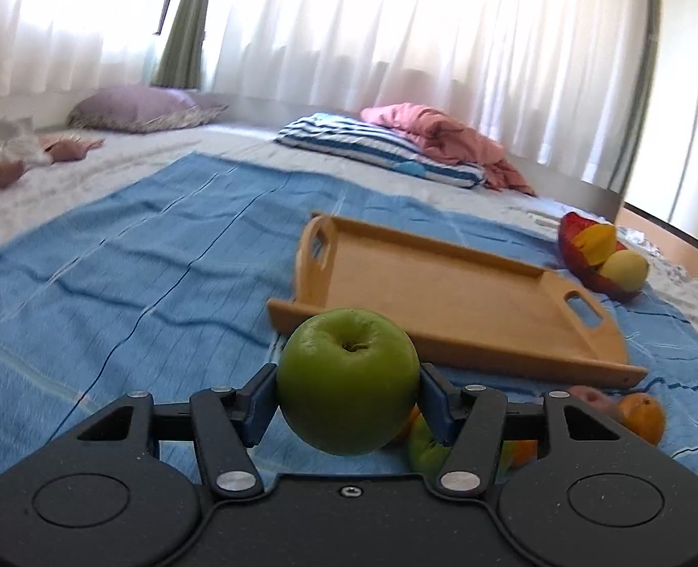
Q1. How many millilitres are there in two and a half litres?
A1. There are 2,500 millilitres in two and a half litres.

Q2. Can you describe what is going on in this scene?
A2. A black two-fingered gripper is holding a green apple above a blue cloth spread over a bed-like surface. An empty wooden tray lies just beyond it, with more fruit nearby and a red bowl of yellow items to the right. Pillows and pale curtains are in the background.

Q3. please estimate depth for point (327, 375)
Write numbers in words.
A3. twelve centimetres

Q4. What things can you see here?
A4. I can see a gripper, green apples, other fruit, a wooden tray, a red bowl with yellow items, a blue cloth, pillows, a pink bundled fabric and curtains.

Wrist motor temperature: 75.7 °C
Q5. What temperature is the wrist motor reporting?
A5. 75.7 °C

Q6. Would you say the green apple at (347, 380) sits under 30 centimetres away from the camera?
A6. yes

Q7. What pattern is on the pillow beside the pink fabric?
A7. Dark blue and white stripes

Q8. what depth is the empty wooden tray at (429, 288) at
Write numbers in words.
A8. forty-one centimetres

